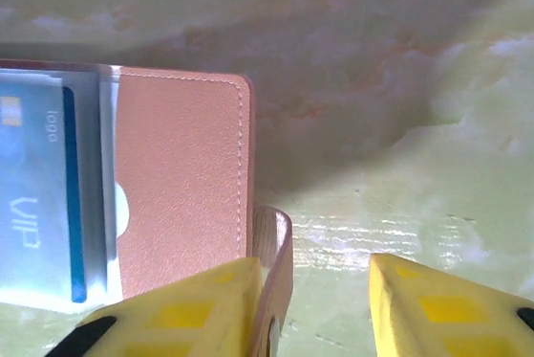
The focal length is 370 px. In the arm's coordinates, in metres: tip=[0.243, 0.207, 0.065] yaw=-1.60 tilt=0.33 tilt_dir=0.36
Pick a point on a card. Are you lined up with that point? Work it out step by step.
Card: pixel (32, 184)
Where the gripper would land: (331, 201)
Offset right in the picture ≈ -0.114 m
Offset up in the picture ≈ 0.011 m
Picture right, in the arm's axes = (cos(yaw), sin(yaw)) = (cos(-1.60), sin(-1.60)) = (-0.029, -1.000)
Picture up, in the arm's axes = (-sin(yaw), cos(yaw)) = (1.000, -0.029)
Move = offset right × picture right + offset up × picture up = -0.114 × (-0.029, -1.000) + 0.011 × (1.000, -0.029) = (0.014, 0.114) m
New position = tip + move = (0.243, 0.207) + (0.014, 0.114) = (0.257, 0.321) m
Distance to move = √(0.014² + 0.114²) = 0.115 m
Lined up (within 0.02 m)? 0.115 ≥ 0.02, so no
